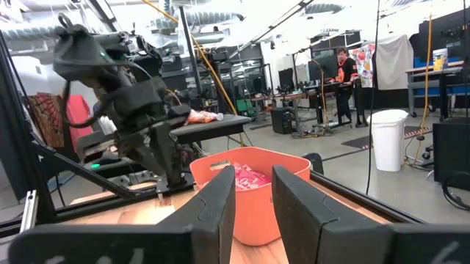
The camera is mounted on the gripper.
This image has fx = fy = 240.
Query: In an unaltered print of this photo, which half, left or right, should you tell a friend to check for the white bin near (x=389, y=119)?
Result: right
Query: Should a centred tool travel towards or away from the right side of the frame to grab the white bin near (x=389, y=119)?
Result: towards
